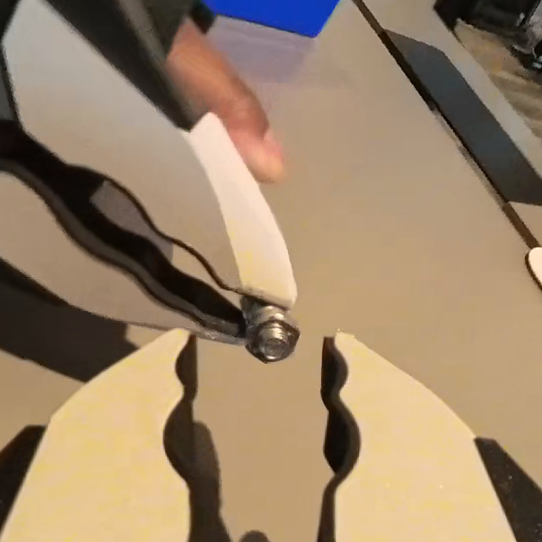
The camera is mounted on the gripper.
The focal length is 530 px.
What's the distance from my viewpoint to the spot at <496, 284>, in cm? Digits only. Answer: 38.0
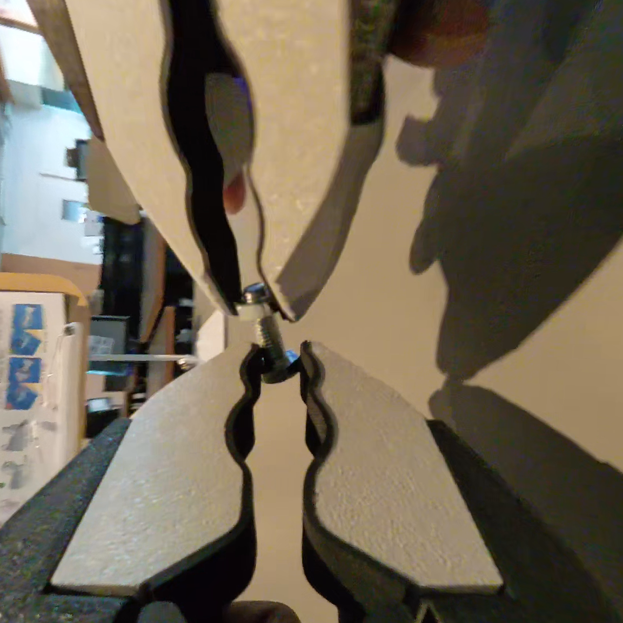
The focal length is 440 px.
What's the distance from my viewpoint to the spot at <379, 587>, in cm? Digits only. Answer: 6.0
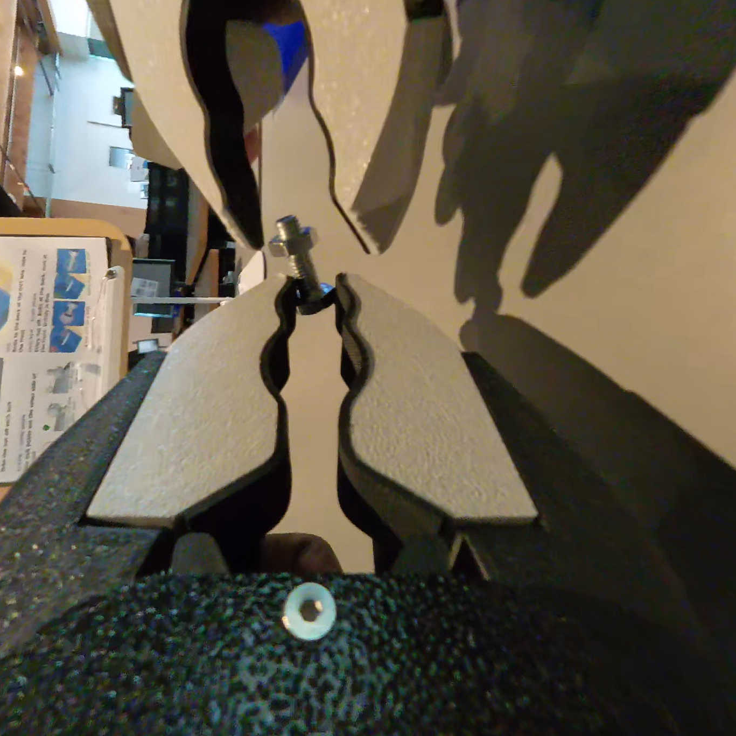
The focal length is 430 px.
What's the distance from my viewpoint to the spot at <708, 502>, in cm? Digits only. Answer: 10.1
